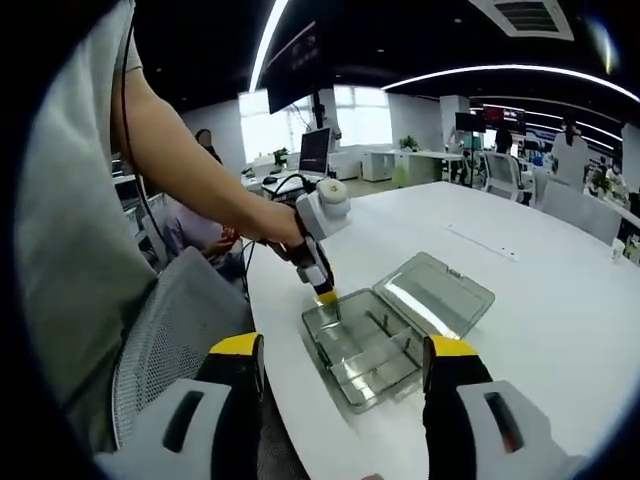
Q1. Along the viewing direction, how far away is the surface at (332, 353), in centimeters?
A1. I'd say 27.7 centimeters.

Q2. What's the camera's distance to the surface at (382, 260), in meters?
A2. The depth is 0.485 meters.

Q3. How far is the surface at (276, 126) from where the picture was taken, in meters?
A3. I'd estimate 3.606 meters.

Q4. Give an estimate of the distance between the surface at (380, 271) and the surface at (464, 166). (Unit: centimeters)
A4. 431.4 centimeters

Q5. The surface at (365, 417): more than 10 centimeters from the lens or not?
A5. yep

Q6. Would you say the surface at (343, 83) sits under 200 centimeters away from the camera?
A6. nope

